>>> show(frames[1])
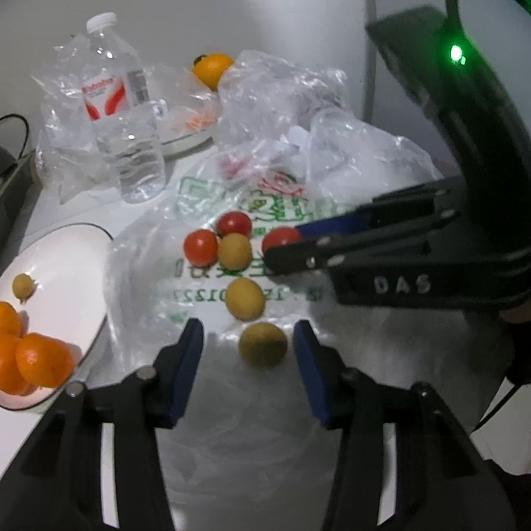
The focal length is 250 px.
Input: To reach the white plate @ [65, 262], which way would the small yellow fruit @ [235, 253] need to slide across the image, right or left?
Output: left
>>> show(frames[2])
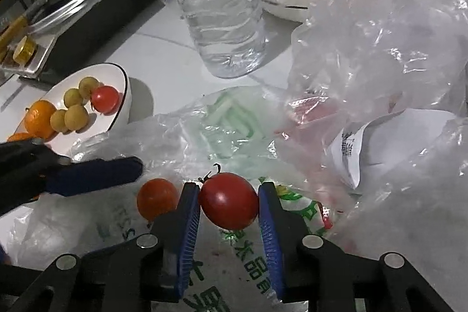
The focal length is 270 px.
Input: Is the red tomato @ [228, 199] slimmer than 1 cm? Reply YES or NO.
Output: NO
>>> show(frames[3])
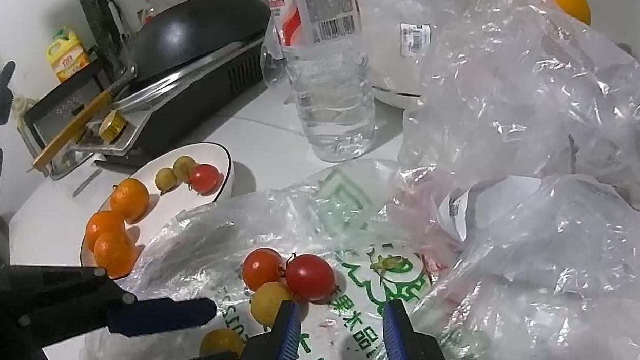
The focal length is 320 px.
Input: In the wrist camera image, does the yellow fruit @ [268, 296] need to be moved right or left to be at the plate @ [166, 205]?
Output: left
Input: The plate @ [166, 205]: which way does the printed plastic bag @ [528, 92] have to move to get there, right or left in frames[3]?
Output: left
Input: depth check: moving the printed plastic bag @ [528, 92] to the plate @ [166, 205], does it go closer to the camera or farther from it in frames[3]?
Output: farther
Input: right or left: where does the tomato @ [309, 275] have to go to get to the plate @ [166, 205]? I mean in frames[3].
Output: left
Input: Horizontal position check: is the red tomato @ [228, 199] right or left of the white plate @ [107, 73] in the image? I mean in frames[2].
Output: right
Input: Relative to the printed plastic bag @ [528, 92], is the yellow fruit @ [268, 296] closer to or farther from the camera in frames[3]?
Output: farther
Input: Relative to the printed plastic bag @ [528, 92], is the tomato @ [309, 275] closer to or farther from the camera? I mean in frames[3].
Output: farther
